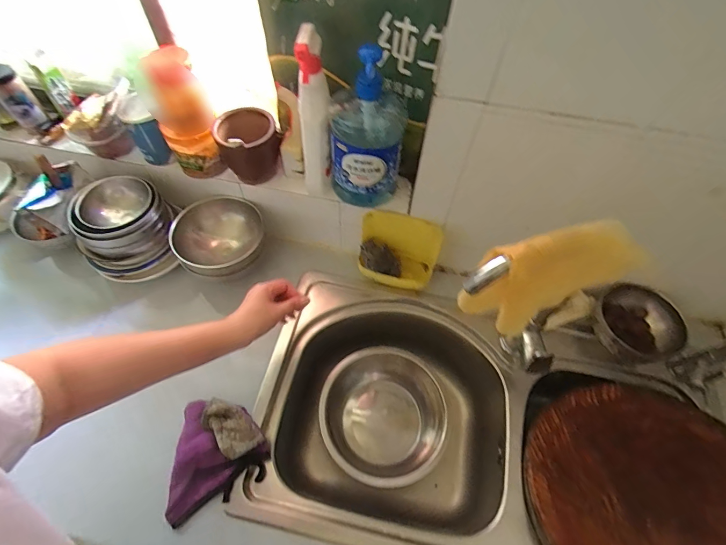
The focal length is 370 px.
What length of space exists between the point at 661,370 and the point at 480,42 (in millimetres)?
734

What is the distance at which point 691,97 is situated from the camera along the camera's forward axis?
1.508ft

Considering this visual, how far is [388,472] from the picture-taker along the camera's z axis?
0.709 m

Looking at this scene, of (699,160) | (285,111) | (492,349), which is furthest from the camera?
(492,349)

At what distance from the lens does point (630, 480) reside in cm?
60.1

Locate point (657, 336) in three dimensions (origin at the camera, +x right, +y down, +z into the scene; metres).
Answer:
(0.545, 0.118, 0.693)

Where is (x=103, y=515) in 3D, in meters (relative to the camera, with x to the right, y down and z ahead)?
(-0.448, 0.419, 0.646)

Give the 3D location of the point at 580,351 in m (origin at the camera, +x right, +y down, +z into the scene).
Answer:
(0.437, 0.158, 0.752)

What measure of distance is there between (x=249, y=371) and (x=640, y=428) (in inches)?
28.32

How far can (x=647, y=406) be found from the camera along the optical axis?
2.168ft

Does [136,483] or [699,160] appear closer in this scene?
[699,160]

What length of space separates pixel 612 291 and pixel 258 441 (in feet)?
2.294

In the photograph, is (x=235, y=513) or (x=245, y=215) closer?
(x=235, y=513)

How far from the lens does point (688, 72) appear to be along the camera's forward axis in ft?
1.459

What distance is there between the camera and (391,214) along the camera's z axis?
691mm

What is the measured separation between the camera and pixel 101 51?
681mm

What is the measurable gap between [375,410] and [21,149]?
1041 mm

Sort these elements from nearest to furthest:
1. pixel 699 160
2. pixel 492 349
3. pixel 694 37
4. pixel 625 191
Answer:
1. pixel 694 37
2. pixel 699 160
3. pixel 625 191
4. pixel 492 349

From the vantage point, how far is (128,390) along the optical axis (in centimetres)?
45.4

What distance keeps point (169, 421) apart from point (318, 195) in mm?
513

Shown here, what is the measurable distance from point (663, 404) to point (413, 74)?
0.700 m

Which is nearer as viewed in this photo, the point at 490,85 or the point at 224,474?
the point at 490,85

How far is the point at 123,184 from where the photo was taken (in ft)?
2.366
